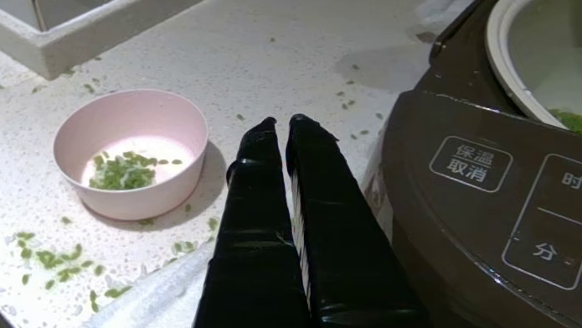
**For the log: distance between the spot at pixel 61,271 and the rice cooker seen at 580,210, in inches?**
12.5 in

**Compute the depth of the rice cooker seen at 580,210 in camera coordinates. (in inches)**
6.5 in

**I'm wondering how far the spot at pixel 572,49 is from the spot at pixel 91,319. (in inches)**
14.1 in

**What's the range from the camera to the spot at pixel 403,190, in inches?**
7.0 in

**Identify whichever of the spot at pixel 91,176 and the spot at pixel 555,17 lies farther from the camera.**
The spot at pixel 91,176

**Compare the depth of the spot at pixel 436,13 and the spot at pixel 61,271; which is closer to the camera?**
The spot at pixel 61,271

